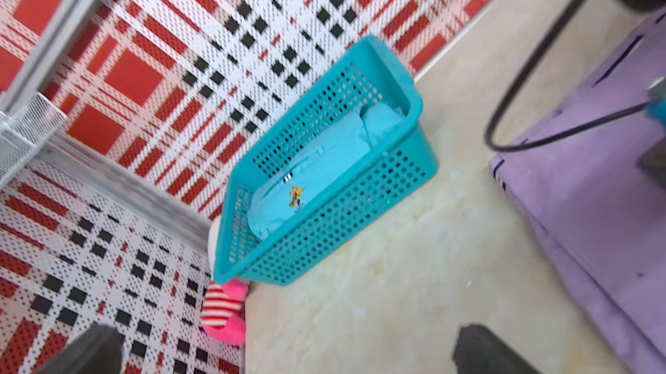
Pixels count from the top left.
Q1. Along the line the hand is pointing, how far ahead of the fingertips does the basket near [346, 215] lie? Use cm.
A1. That'd be 30.3cm.

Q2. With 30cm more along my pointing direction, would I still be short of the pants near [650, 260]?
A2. no

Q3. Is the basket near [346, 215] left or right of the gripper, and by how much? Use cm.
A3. For the basket near [346, 215]: 8.2cm to the right.

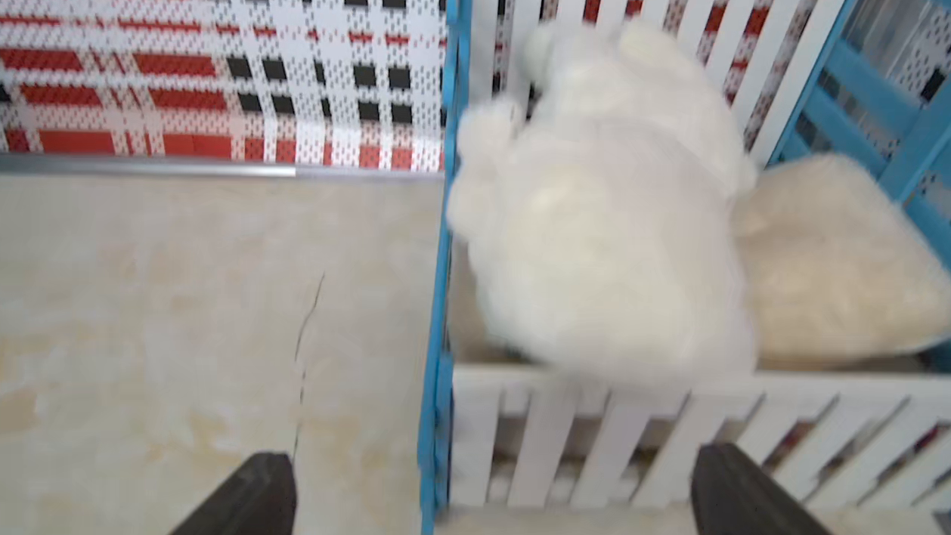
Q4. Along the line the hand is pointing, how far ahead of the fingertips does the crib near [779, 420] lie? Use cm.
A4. That'd be 10.4cm.

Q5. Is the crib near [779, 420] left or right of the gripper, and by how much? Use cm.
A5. For the crib near [779, 420]: 13.3cm to the right.

